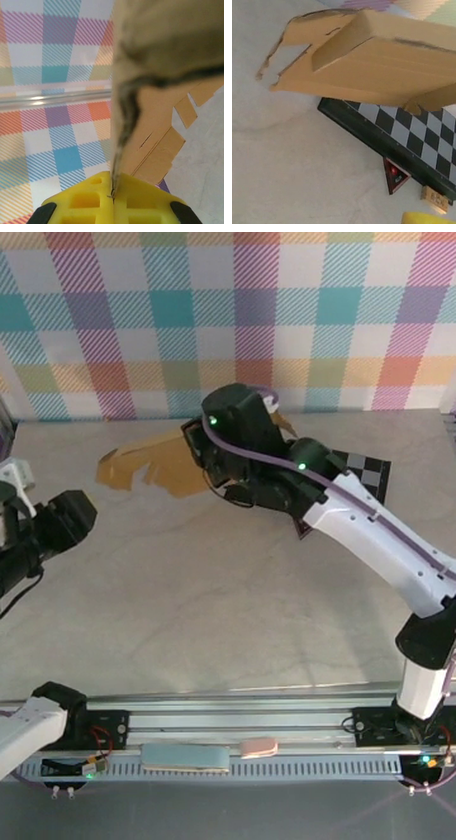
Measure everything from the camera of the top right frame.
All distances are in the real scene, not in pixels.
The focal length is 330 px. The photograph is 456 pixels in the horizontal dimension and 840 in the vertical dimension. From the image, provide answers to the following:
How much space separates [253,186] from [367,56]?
0.313m

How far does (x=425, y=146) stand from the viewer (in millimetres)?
664

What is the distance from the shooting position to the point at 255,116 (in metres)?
0.508

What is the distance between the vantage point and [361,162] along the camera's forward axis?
0.603 m

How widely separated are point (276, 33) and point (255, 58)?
0.252ft

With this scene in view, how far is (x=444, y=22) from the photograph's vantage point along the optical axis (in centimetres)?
77.4

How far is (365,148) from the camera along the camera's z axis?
62.2 cm

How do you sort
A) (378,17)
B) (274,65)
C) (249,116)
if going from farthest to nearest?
1. (274,65)
2. (249,116)
3. (378,17)

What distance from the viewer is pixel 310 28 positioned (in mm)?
211

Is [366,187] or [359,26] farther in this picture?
[366,187]

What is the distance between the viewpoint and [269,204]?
1.535 ft

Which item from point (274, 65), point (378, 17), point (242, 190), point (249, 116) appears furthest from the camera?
point (274, 65)

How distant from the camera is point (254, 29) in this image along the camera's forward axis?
22.45 inches

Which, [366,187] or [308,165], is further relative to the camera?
[366,187]

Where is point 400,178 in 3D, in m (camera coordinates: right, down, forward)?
(0.104, 0.124, 0.637)

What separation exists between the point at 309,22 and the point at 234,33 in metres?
0.384

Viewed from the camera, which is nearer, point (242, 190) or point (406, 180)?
point (242, 190)

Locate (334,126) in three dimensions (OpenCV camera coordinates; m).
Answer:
(-0.018, 0.026, 0.597)

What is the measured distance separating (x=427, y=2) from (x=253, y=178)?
52.0 centimetres

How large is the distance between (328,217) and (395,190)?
0.508 feet

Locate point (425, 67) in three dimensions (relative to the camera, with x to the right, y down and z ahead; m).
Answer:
(0.060, -0.033, 0.251)

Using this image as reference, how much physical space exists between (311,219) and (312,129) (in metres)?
0.148

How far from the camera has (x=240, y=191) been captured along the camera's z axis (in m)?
0.449
